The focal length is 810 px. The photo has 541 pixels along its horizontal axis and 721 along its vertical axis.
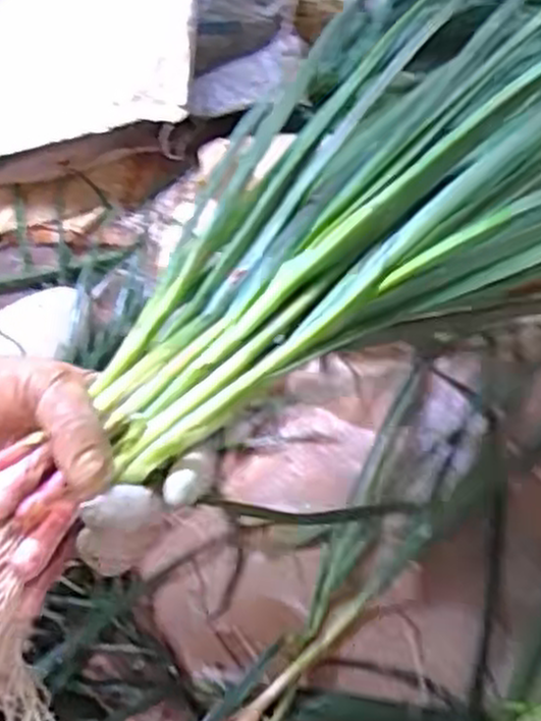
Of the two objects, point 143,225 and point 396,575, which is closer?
point 396,575

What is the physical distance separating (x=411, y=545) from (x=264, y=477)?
4.94 inches

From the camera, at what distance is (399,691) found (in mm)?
551

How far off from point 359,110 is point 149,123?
1.281 feet

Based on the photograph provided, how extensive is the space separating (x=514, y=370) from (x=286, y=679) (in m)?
0.272

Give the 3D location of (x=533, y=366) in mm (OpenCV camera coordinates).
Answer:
(188, -1, 649)

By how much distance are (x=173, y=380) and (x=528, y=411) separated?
1.147ft

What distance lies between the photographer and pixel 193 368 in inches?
13.78

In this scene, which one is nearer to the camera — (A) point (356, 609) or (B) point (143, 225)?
(A) point (356, 609)

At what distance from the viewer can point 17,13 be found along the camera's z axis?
82.3 centimetres

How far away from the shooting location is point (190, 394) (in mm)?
342

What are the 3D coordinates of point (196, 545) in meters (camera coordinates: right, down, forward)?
(-0.061, 0.139, 0.655)

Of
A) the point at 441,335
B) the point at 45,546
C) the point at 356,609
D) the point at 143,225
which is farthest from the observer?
the point at 143,225

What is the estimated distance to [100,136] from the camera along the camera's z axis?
0.792 m

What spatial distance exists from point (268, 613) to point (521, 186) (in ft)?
1.095

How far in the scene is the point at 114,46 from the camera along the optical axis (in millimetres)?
788

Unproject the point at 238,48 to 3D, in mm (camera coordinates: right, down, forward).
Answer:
(-31, -323, 809)

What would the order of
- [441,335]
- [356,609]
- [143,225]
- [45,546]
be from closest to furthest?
1. [45,546]
2. [356,609]
3. [441,335]
4. [143,225]

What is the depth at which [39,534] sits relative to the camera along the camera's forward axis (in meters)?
0.322

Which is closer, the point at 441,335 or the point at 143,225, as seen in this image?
the point at 441,335

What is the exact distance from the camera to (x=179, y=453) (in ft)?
1.109

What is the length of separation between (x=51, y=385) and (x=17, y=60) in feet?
2.012

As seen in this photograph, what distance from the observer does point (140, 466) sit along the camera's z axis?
1.083 feet
